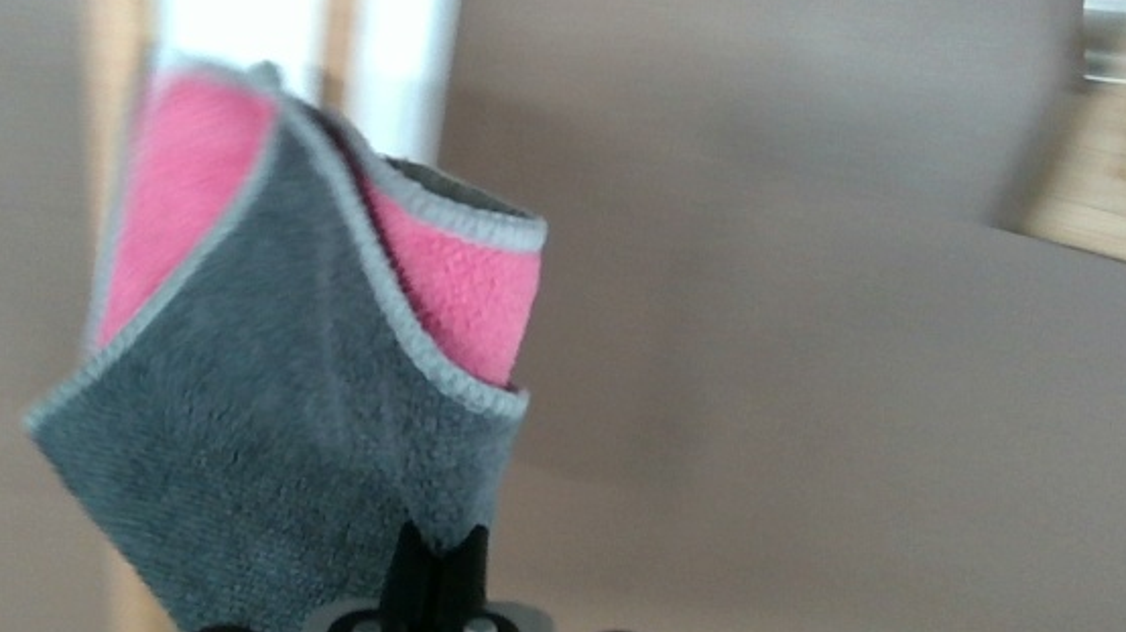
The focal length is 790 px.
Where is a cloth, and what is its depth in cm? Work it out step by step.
Pixel: (289, 393)
Edges: (95, 303), (509, 449)
Apparent span = √((509 - 95)² + (449 - 303)²) = 439 px
True span ≈ 8.9 cm
Depth = focal length × true span / apparent span = 790 × 8.9 / 439 = 16.0 cm
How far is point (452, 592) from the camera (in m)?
0.132
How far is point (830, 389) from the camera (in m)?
0.364
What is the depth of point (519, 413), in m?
0.145
